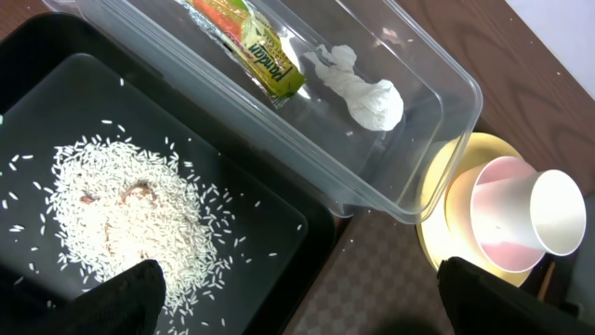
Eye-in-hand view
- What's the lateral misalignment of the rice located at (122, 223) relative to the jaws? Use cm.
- 13.8 cm to the left.
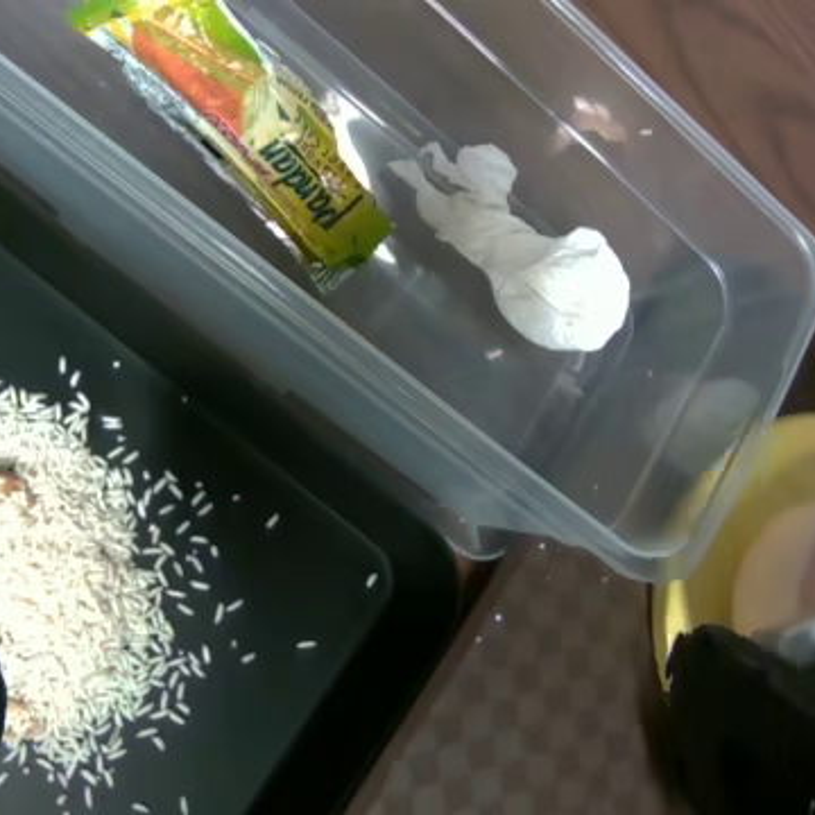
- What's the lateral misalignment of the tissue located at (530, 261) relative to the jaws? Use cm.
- 7.7 cm to the right.
